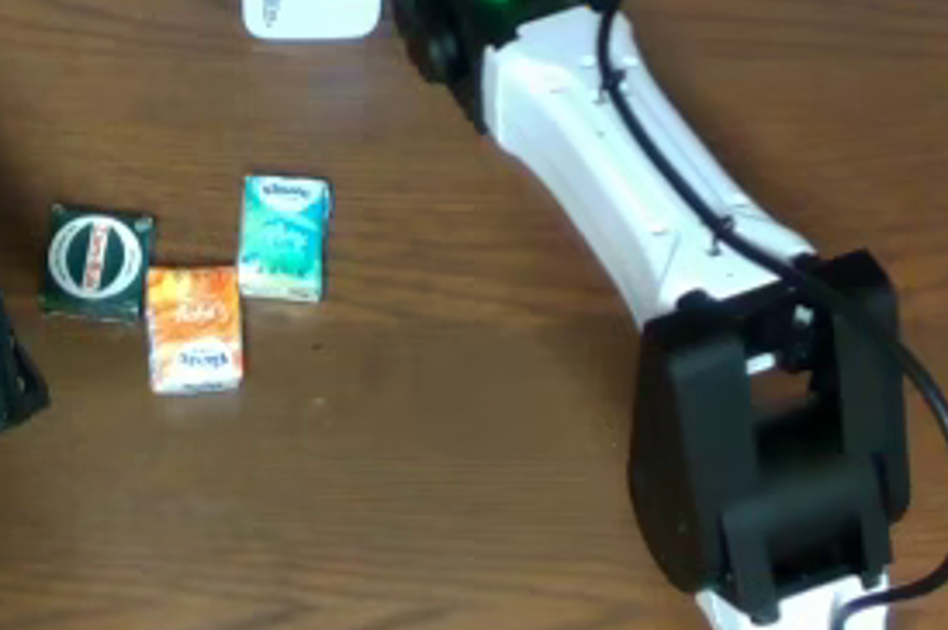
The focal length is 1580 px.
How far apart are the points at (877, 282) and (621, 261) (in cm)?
10.8
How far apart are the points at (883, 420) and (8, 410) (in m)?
0.352
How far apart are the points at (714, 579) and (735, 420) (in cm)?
6.7
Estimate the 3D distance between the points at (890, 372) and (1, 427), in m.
0.357
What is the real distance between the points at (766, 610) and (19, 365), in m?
0.345
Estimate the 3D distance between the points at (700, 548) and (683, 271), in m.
0.107
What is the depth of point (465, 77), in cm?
74.1
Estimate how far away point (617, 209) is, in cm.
64.1
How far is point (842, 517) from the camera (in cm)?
61.2
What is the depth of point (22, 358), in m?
0.733
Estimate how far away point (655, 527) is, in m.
0.651
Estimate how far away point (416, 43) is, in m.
0.739
